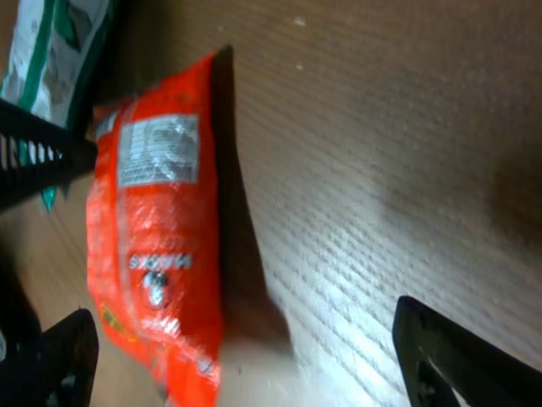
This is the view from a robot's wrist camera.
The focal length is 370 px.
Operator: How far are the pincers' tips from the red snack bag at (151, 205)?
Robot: 9.0 centimetres
